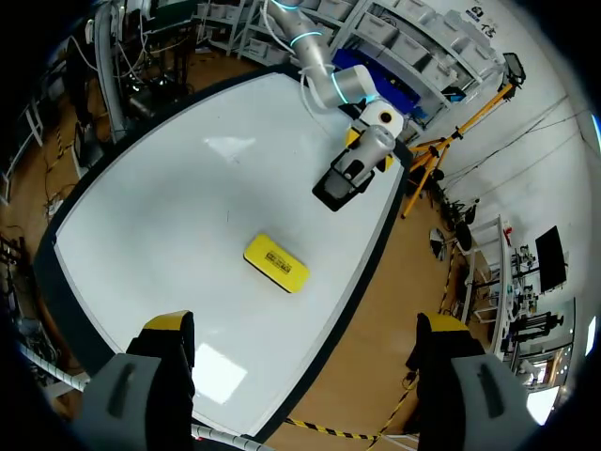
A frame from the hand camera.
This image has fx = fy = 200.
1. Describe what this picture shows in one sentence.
A wide-angle view from a gripper shows a small block-shaped item lying on a large white surface, with a robot arm at the far side and a cluttered workshop with shelves around it.
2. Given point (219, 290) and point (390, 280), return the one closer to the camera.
point (219, 290)
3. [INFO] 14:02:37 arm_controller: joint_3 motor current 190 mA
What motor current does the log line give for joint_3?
The log line gives a motor current of 190 mA for joint_3.
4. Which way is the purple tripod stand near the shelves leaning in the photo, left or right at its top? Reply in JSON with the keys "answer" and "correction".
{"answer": "right", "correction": "The stand is yellow-orange, not purple."}
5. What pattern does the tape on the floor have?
Diagonal black and yellow stripes
